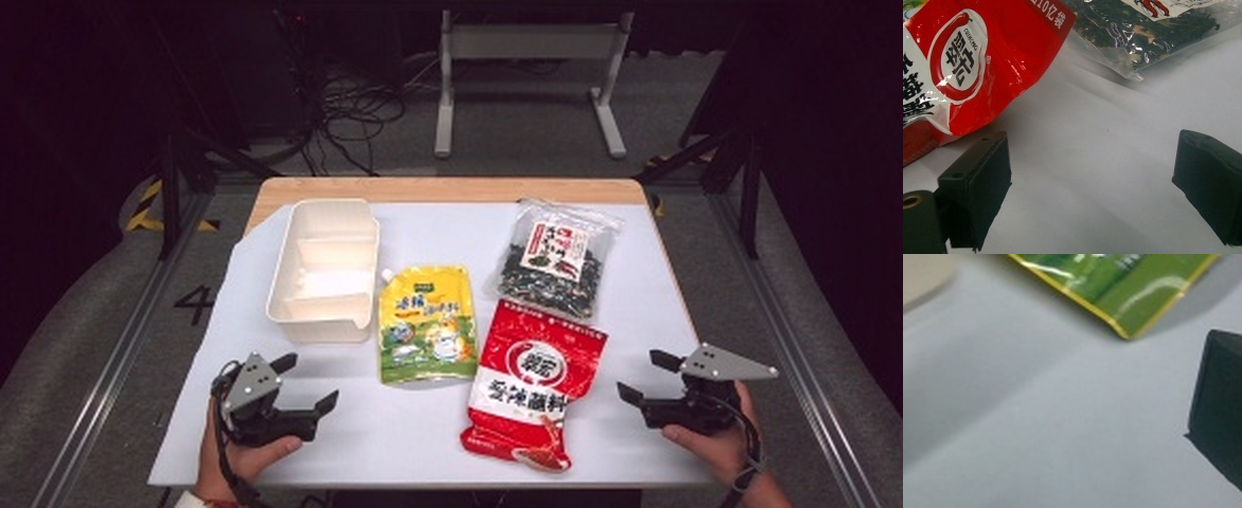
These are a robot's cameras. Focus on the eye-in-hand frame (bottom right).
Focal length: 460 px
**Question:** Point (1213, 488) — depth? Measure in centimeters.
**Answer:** Roughly 15.5 cm from the viewpoint.

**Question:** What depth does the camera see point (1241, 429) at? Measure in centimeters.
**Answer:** 8.9 cm from the camera.

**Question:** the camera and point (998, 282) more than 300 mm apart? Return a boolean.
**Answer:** false

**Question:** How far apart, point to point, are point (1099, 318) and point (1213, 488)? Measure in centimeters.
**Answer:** ~7.8 cm

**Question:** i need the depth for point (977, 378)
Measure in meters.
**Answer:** Looks like 0.162 m.

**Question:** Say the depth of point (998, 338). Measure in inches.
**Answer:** That's 6.9 in.

